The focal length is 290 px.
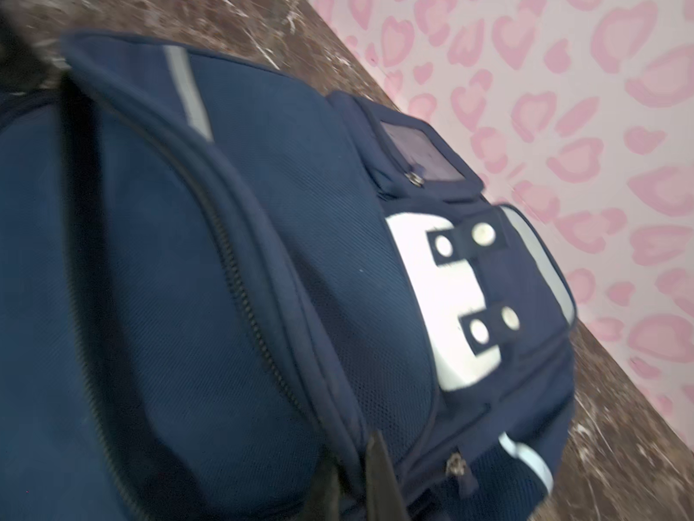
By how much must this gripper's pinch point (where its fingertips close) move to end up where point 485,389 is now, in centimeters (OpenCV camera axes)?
(8.5, 2.3, 8.3)

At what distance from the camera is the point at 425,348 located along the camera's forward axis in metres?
0.157

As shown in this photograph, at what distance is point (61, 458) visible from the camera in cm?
8.4

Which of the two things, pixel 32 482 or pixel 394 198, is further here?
pixel 394 198

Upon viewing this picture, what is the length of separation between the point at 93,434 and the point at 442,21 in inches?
23.82

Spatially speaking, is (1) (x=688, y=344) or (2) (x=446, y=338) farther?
(1) (x=688, y=344)

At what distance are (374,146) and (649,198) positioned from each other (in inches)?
15.56

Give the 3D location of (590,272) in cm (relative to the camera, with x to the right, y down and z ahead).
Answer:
(37.6, 1.7, 44.7)

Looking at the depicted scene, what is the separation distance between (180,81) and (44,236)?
108 mm

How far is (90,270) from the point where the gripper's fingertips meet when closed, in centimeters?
10.0

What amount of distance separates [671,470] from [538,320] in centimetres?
35.6

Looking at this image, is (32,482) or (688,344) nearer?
(32,482)

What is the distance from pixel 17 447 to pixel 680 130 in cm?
58.5

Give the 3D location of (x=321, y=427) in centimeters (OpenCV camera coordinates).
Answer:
(-0.7, 4.1, 7.7)

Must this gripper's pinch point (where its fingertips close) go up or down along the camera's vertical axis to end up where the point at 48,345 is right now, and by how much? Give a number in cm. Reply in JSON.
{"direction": "up", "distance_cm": 2.6}

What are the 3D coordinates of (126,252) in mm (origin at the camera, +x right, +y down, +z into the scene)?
(-79, -3, 105)

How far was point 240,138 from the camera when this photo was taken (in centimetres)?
16.8

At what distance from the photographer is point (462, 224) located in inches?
9.41

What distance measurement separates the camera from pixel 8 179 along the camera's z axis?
0.110 metres

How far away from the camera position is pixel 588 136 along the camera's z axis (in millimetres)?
398

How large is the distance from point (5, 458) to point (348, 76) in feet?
1.809

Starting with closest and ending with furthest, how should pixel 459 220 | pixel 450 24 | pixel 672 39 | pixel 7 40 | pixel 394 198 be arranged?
pixel 7 40, pixel 394 198, pixel 459 220, pixel 672 39, pixel 450 24

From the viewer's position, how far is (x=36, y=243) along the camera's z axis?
101mm

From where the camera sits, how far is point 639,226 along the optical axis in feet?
1.290

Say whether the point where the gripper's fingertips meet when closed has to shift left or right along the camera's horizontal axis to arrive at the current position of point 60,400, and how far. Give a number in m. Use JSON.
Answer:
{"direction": "left", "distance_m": 0.086}

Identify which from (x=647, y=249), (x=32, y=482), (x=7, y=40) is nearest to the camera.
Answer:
(x=32, y=482)

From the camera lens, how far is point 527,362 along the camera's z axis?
0.678ft
